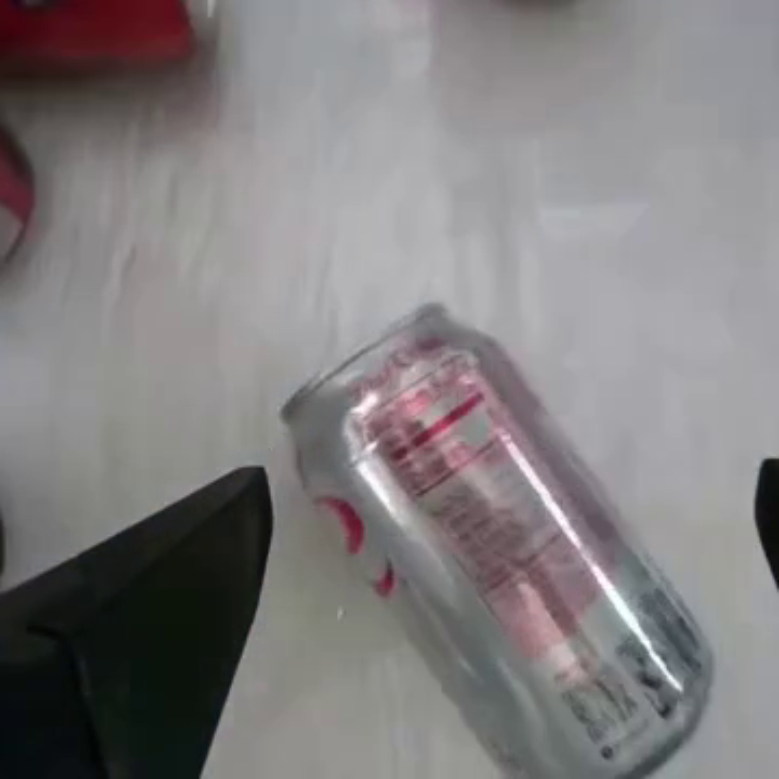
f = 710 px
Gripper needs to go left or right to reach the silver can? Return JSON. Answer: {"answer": "right"}
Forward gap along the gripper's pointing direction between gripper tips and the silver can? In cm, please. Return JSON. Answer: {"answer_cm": 4.0}
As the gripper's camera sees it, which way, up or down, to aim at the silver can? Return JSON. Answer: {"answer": "down"}
